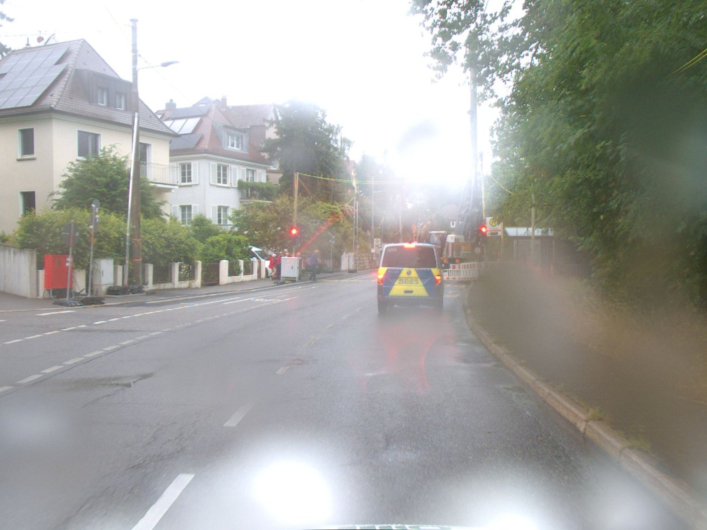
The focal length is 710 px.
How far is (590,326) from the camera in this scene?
1188 centimetres

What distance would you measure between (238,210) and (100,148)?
11.2 metres

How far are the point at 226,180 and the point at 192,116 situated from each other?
5661 mm

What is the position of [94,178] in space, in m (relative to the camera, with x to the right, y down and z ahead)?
(-11.51, -3.65, 31.74)

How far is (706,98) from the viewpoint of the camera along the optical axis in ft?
25.0

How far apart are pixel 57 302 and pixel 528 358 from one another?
14626 millimetres

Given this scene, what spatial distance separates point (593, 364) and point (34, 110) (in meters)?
33.3

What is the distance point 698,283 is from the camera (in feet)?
38.1

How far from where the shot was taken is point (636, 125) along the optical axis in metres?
8.64

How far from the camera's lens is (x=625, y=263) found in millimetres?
13199

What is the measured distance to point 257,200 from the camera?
57.5m

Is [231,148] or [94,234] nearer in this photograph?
[94,234]

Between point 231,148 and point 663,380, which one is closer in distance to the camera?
point 663,380

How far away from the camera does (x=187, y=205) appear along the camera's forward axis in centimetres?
5357

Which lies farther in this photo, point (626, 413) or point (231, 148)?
point (231, 148)

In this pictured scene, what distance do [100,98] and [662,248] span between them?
33.5 metres

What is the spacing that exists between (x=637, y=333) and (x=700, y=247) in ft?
8.04

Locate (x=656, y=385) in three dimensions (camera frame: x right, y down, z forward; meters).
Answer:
(3.41, 1.29, 8.02)

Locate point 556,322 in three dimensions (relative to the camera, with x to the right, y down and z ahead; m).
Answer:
(3.79, 1.02, 13.26)

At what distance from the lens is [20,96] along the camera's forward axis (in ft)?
122

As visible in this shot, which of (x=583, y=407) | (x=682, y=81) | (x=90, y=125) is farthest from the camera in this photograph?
(x=90, y=125)

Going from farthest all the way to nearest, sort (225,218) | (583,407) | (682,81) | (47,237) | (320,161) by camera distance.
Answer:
(320,161) → (225,218) → (47,237) → (682,81) → (583,407)

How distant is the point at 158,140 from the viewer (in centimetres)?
4194
